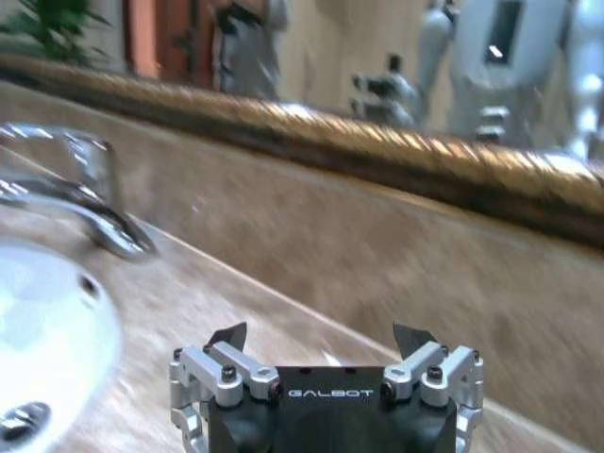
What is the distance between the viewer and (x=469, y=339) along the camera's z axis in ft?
0.96

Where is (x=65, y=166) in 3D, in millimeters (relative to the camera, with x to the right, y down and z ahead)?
(-476, -103, 603)

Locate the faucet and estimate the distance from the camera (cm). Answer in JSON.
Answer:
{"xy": [104, 221], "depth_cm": 41.0}

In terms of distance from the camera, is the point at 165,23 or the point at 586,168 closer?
the point at 586,168

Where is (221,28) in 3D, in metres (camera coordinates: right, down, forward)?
(-0.334, -0.612, 1.206)

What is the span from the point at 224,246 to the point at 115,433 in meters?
0.23

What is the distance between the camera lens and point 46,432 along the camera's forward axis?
0.22m

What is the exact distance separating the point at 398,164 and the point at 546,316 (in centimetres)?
15.7

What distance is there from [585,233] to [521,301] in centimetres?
6.0

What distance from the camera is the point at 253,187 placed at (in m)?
0.39

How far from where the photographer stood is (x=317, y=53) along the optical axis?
2.07 metres

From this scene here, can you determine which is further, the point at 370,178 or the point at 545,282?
the point at 370,178

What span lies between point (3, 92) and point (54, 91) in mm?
209

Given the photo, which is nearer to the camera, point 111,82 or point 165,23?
point 111,82

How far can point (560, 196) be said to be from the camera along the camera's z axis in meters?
0.23

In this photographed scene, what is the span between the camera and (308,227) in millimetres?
362

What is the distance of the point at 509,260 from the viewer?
26.6 cm

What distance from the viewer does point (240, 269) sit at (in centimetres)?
42.6
